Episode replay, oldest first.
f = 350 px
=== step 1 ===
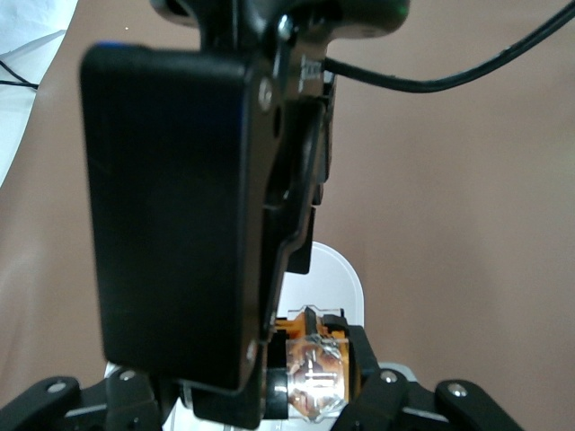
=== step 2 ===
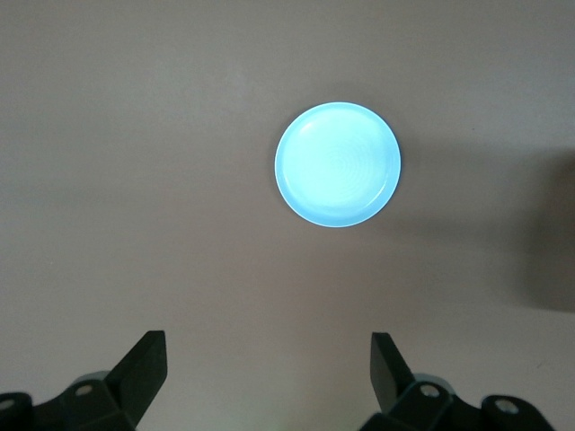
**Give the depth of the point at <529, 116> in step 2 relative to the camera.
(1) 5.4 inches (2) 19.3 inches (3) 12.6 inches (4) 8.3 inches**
2

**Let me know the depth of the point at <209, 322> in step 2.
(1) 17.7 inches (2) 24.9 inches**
2

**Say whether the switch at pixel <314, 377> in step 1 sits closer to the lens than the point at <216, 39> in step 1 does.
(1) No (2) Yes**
1

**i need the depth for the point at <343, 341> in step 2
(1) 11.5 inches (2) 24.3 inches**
2

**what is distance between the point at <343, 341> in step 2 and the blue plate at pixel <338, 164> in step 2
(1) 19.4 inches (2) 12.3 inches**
2

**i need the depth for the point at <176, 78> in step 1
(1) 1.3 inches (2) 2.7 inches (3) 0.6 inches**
2

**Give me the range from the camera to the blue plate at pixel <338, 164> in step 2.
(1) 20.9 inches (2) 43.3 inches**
1

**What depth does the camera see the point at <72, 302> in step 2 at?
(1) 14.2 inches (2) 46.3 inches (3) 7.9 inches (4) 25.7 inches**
4

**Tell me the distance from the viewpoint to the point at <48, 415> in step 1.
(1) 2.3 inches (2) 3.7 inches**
2

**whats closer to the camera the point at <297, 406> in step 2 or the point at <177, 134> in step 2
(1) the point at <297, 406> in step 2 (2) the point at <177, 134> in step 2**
2

